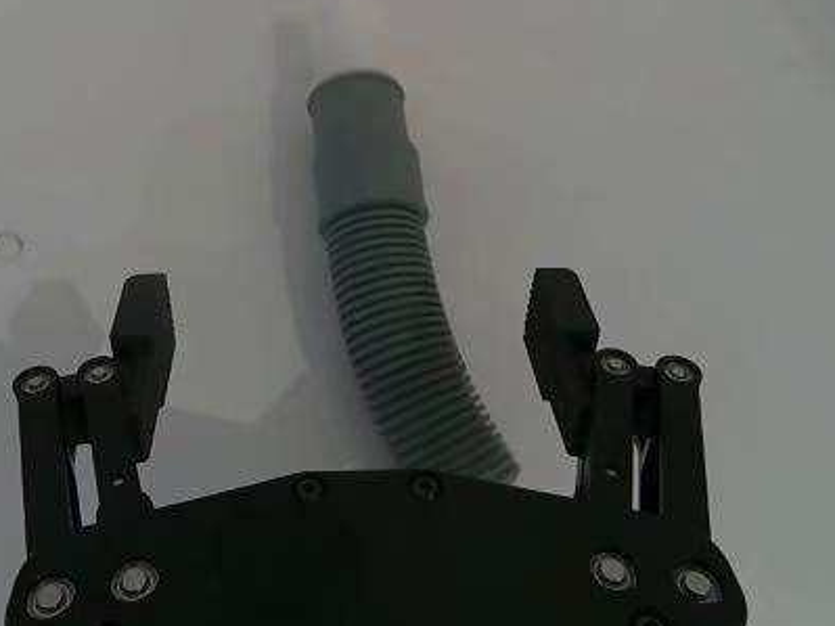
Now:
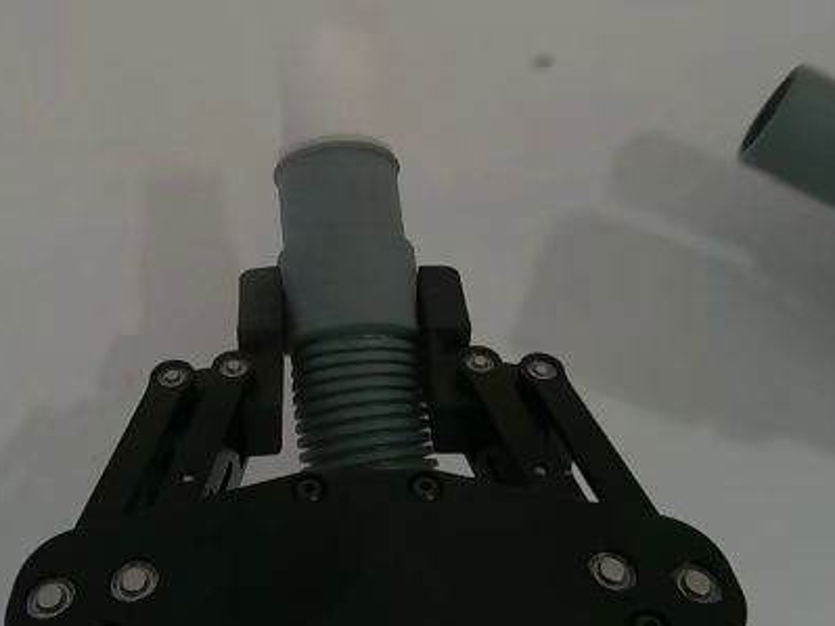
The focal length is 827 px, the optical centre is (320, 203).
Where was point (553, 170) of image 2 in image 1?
[737, 9]
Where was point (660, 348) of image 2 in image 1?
[805, 181]
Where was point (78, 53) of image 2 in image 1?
out of view
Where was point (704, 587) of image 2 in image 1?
on the gripper
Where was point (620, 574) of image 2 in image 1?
on the gripper
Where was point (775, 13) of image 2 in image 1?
out of view
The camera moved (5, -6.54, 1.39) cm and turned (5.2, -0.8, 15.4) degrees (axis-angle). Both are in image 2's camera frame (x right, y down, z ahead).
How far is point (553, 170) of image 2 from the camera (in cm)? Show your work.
In image 1: (737, 9)
Lens distortion: small
Corrected for the turn = (737, 9) rotated by (-5.2, 0.8, -15.4) degrees = (686, -18)
Shift in y = -18 − 170 = -188 px
Pixels from centre = -18 − 203 = -221 px
Depth = (focal length × move down − pixels from centre × move ahead) / shift = (827 × (-6.54) − (-221) × 1.39) / (-188) = (-5408.58 − (-307.19)) / (-188) = -5101.39 / (-188) = 27.1 cm
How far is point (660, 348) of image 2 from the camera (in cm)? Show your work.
In image 1: (805, 181)
Lens distortion: small
Corrected for the turn = (805, 181) rotated by (-5.2, 0.8, -15.4) degrees = (804, 125)
Shift in y = 125 − 348 = -223 px
Pixels from centre = 125 − 203 = -78 px
Depth = (focal length × move down − pixels from centre × move ahead) / shift = (827 × (-6.54) − (-78) × 1.39) / (-223) = (-5408.58 − (-108.42)) / (-223) = -5300.16 / (-223) = 23.8 cm
